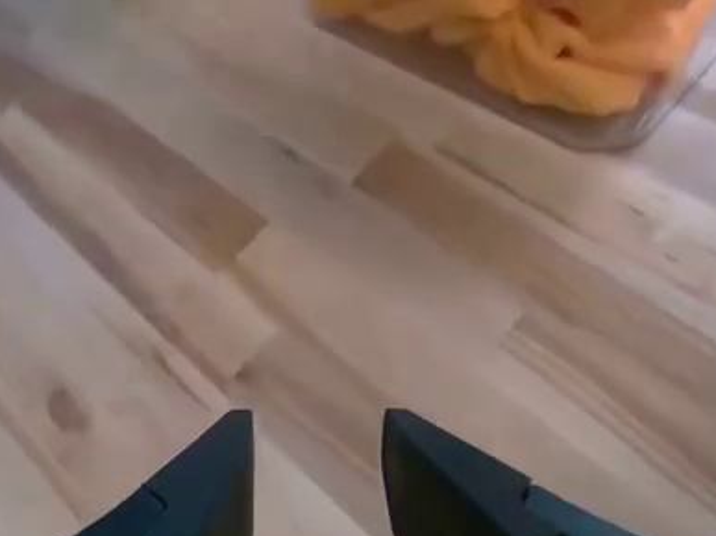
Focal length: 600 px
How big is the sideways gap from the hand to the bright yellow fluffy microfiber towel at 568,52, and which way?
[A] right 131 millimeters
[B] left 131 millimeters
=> [A]
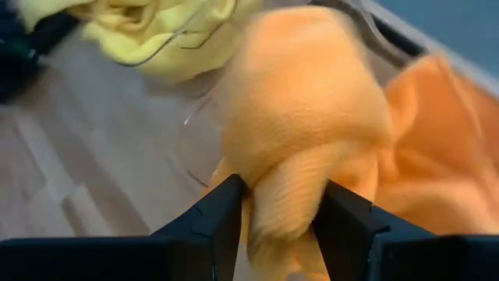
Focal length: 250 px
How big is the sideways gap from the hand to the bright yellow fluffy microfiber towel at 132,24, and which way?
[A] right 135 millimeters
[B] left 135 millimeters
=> [B]
